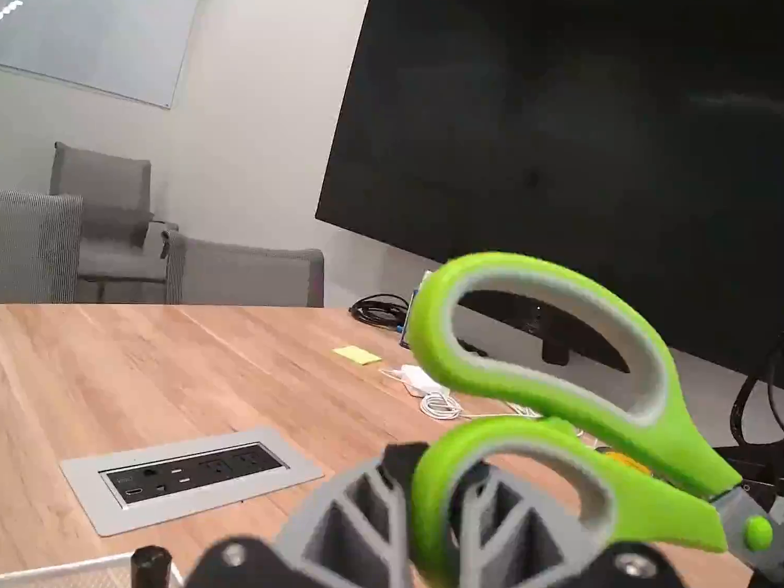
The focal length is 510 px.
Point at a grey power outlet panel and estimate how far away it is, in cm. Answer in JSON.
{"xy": [190, 479], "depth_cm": 49.1}
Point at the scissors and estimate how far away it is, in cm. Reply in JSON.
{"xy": [682, 428], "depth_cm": 12.8}
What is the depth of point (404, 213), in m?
1.331
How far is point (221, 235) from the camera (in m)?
2.067
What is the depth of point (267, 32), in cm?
191.9
